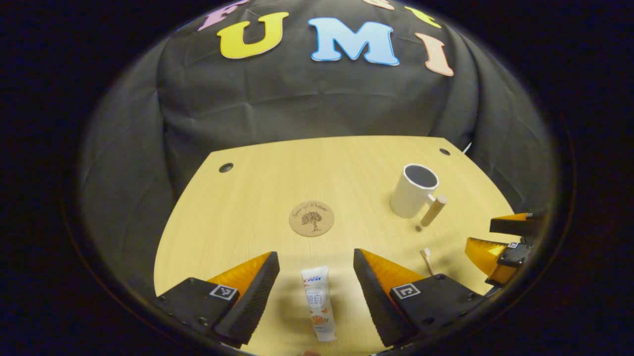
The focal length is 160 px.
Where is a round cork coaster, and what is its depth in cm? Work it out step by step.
Pixel: (311, 219)
Opposite edges: (289, 218), (333, 218)
Span in pixels = 333 - 289 = 44 px
Real span ≈ 9.8 cm
Distance = focal length · real span / span in pixels = 160 · 9.8 / 44 = 35.6 cm
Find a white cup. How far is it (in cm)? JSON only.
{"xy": [410, 187], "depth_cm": 27.4}
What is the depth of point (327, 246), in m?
0.277
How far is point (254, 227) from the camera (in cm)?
32.4
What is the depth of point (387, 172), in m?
0.464
